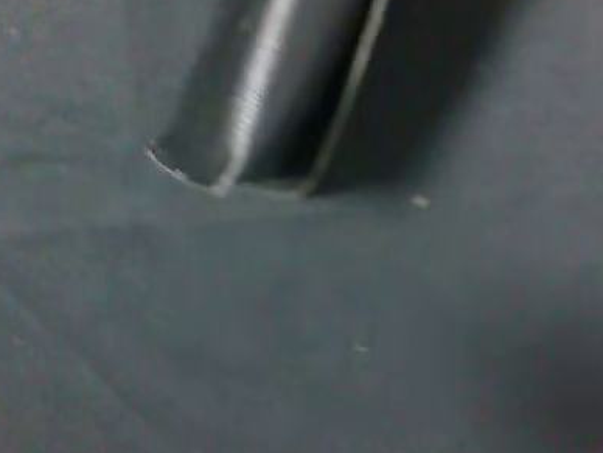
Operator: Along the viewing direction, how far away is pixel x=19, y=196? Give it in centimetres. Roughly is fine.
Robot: roughly 28 cm
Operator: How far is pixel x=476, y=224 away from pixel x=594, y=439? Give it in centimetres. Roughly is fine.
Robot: roughly 7 cm
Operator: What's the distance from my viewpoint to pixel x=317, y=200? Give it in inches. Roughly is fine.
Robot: roughly 11 in
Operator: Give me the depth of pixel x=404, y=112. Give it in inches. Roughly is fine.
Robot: roughly 11 in
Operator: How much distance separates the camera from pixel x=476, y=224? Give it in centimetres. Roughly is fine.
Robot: roughly 28 cm
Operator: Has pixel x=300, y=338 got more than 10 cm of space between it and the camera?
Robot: yes
